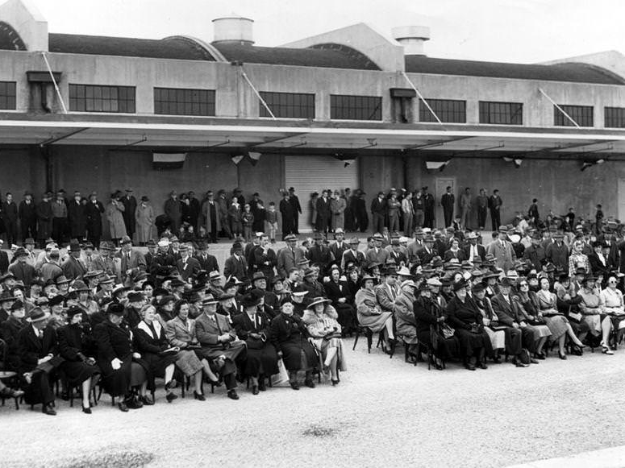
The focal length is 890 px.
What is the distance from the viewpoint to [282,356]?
13.9m

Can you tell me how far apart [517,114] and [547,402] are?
25.1 metres

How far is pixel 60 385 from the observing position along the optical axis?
1375 centimetres

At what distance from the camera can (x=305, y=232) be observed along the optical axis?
3038 centimetres

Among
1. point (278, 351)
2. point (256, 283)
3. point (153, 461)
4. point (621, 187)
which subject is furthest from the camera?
point (621, 187)

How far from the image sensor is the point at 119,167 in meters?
27.3

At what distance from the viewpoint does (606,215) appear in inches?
1492

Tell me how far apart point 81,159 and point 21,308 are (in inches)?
570

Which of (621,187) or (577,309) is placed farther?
(621,187)

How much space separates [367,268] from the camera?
62.0 ft

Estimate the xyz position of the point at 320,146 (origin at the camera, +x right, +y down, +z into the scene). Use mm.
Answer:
(265, -2898, 29282)

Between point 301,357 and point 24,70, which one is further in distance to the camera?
point 24,70

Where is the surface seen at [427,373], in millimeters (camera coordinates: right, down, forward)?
(1934, 2357, 15055)

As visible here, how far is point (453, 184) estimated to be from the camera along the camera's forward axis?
34089 mm

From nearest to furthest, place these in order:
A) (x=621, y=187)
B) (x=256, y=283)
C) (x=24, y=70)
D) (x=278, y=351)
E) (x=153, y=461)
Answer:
(x=153, y=461)
(x=278, y=351)
(x=256, y=283)
(x=24, y=70)
(x=621, y=187)

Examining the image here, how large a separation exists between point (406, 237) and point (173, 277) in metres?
13.8

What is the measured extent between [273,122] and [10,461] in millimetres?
16827

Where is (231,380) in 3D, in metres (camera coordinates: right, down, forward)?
(-1.22, 2.21, 13.32)

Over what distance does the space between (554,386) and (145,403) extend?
6.30 m

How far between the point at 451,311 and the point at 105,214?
1359cm

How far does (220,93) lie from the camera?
2984cm

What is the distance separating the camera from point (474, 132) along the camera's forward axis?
2841 cm

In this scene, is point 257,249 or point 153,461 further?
point 257,249
